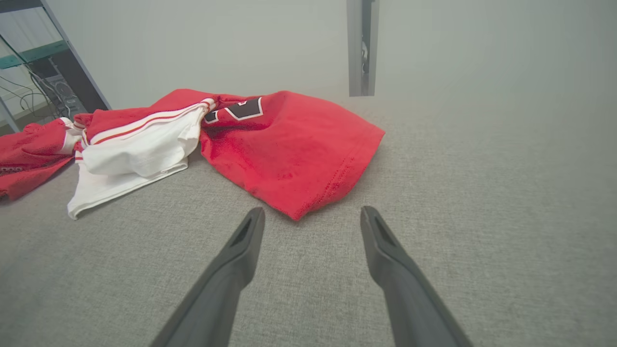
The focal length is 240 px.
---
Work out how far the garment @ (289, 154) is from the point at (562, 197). 211 millimetres
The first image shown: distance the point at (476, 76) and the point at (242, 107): 582 millimetres
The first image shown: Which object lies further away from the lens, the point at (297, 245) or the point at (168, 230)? the point at (168, 230)
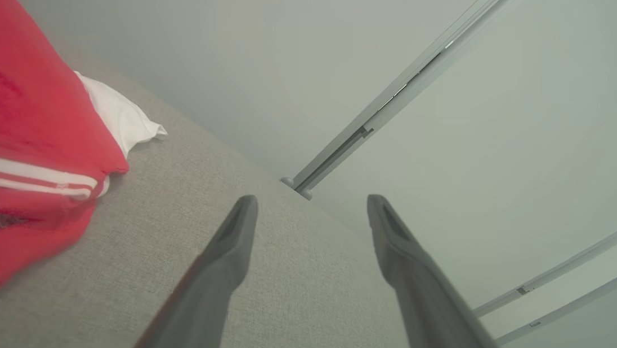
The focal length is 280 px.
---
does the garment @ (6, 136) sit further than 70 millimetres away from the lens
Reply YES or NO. YES
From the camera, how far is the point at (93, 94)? 246 millimetres
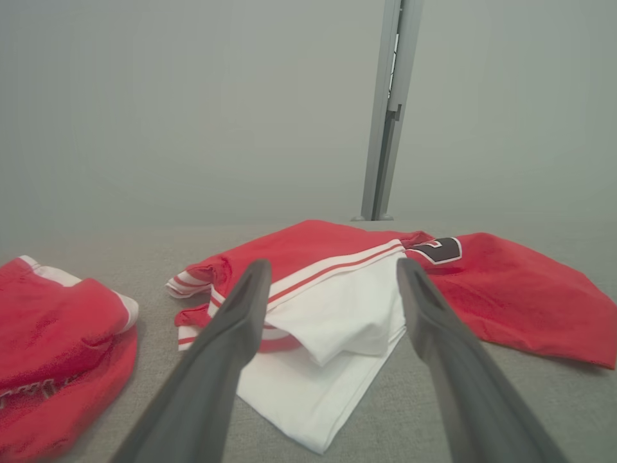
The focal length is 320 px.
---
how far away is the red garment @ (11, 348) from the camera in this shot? 185 millimetres
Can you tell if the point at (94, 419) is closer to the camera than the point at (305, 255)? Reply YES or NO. YES
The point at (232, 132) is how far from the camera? 656 millimetres
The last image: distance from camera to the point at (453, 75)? 624 millimetres
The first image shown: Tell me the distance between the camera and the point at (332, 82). 663 millimetres
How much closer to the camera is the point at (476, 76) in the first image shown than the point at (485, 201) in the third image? 212 millimetres
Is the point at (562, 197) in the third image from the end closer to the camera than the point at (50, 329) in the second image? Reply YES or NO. NO
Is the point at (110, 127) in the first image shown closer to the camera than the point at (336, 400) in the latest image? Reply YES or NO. NO
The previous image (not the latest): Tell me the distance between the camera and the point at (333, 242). 433 millimetres
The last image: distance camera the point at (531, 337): 236 millimetres
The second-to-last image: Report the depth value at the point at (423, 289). 66 millimetres
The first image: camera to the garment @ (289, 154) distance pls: 196 millimetres
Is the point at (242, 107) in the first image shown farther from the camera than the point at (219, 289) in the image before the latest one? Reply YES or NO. YES
